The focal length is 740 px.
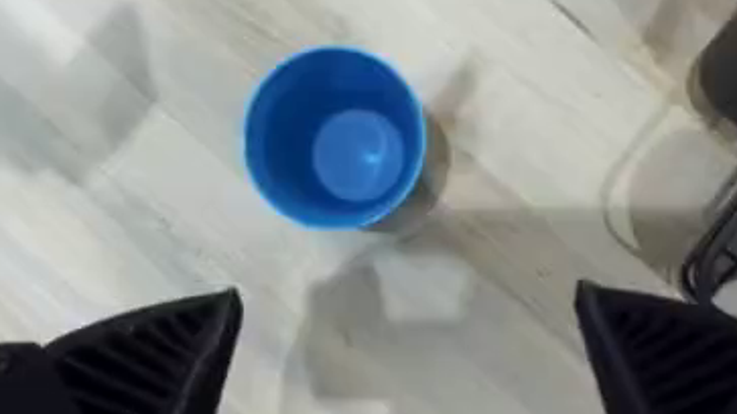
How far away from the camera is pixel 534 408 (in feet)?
1.305

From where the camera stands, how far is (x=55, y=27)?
425mm

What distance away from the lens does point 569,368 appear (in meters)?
0.396

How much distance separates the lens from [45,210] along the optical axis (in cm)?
42.4

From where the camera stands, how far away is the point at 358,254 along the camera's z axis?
0.408m

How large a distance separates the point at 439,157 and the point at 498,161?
32 mm

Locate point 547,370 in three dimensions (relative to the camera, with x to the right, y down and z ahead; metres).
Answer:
(0.098, 0.089, 0.398)

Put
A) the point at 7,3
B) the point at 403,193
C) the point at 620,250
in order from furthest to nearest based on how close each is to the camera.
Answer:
the point at 7,3 → the point at 620,250 → the point at 403,193

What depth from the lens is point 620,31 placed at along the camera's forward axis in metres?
0.398

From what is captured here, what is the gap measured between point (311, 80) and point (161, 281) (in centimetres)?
15.3

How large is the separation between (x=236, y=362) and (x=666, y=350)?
11.70 inches

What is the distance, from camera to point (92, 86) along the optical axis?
0.422 metres

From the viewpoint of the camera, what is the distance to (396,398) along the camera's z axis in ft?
1.327

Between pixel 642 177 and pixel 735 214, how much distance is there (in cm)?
5.1

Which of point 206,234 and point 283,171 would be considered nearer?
point 283,171

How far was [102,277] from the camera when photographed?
1.379 feet

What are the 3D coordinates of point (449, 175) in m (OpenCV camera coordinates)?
(0.044, -0.017, 0.404)

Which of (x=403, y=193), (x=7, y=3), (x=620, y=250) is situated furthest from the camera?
(x=7, y=3)

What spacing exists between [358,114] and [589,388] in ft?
0.640

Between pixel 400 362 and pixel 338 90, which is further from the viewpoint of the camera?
pixel 400 362

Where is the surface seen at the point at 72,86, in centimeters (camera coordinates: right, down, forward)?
(-16.4, -6.7, 42.3)

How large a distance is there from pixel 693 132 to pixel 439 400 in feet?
0.654
